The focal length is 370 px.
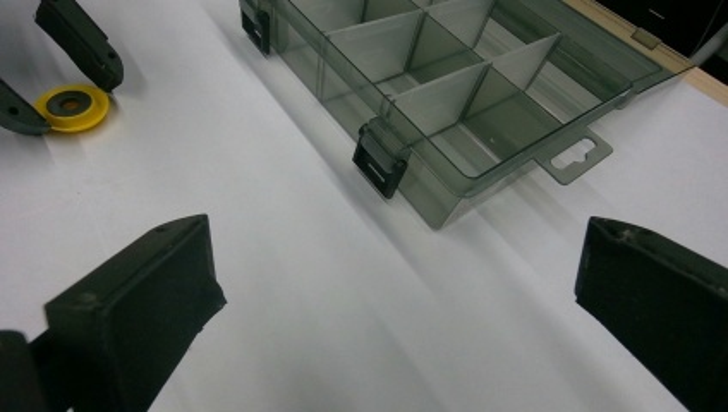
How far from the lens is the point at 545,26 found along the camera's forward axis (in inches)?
8.41

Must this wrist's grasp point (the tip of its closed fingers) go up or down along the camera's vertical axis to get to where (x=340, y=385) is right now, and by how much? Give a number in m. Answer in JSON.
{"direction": "down", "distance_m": 0.056}

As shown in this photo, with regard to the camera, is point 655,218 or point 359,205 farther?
point 655,218

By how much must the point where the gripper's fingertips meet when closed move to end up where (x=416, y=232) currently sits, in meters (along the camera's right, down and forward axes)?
(0.015, 0.006, 0.057)

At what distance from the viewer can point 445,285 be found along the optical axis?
157 mm

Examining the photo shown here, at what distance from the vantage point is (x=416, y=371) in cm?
13.6

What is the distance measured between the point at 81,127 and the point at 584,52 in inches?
9.98

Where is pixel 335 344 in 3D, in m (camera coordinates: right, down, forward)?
(-0.010, 0.051, 0.137)

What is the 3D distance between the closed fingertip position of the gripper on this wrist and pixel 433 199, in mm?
51

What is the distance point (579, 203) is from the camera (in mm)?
196

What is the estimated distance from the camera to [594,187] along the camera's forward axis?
20.4 cm

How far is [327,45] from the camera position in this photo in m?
0.169

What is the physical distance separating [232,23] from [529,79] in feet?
0.617

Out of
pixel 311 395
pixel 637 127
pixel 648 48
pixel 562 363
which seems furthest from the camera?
pixel 648 48

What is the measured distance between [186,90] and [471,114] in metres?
0.152

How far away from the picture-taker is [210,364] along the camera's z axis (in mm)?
127

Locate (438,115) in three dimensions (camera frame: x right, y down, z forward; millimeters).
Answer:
(39, -46, 191)

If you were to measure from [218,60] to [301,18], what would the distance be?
0.208ft

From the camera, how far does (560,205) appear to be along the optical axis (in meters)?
0.193

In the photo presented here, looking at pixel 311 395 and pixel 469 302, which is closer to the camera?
pixel 311 395

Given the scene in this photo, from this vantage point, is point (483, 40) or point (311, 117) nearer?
point (311, 117)

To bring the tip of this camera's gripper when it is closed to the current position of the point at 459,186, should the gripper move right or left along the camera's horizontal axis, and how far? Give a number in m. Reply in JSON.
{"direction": "right", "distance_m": 0.027}

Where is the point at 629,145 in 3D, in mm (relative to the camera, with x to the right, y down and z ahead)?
(165, -37, 229)

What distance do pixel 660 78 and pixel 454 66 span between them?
0.623 feet

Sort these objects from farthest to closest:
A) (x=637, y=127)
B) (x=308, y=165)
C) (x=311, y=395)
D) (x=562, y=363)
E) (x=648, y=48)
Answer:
(x=648, y=48), (x=637, y=127), (x=308, y=165), (x=562, y=363), (x=311, y=395)

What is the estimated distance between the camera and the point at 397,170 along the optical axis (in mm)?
156

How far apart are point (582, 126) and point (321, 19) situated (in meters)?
0.156
